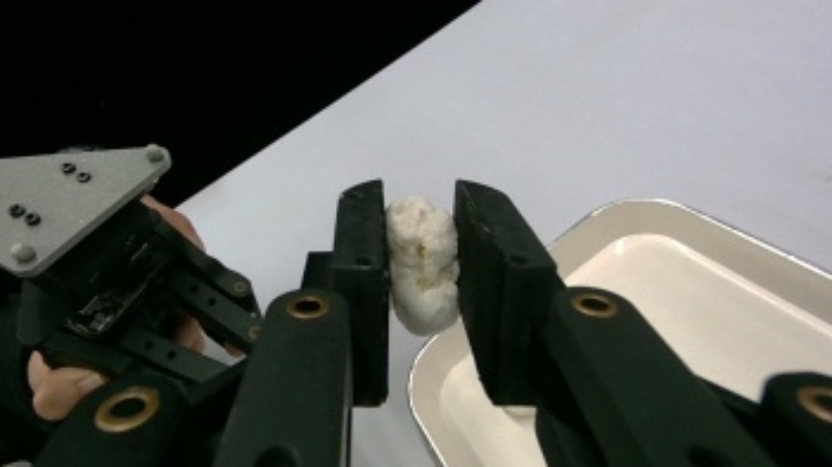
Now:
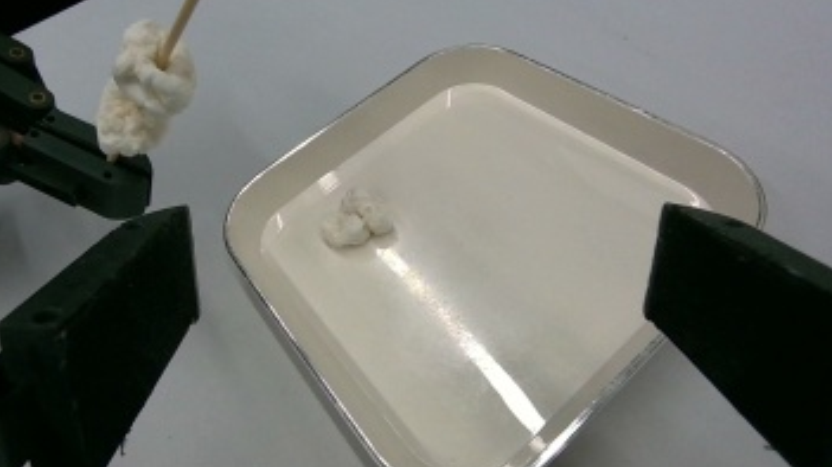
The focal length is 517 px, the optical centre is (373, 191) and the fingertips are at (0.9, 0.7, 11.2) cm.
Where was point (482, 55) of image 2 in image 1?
[655, 208]
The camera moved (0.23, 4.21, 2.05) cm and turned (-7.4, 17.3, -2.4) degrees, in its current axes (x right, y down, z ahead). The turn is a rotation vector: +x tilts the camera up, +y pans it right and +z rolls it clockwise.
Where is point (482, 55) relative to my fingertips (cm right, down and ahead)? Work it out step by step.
Match in image 1: (655, 208)
Lens distortion: small
Corrected for the turn = (655, 208) rotated by (7.4, -17.3, 2.4) degrees = (477, 150)
Shift in y = 150 − 55 = 95 px
Pixels from centre = 150 − 191 = -41 px
Depth = (focal length × move down − pixels from centre × move ahead) ÷ shift = (517 × 4.21 − (-41) × 2.05) ÷ 95 = (2176.57 − (-84.05)) ÷ 95 = 2260.62 ÷ 95 = 23.8 cm
Right of the camera = (x − centre x) × depth ÷ focal length = (482 − 373) × 23.8 ÷ 517 = 5.0 cm
Down from the camera = (y − centre y) × depth ÷ focal length = (55 − 191) × 23.8 ÷ 517 = -6.3 cm
From the fingertips = (right, down, depth) − fingertips = (5.0, -6.3, 23.8) − (0.9, 0.7, 11.2) = (4.1, -7.0, 12.6) cm
Between the fingers? no
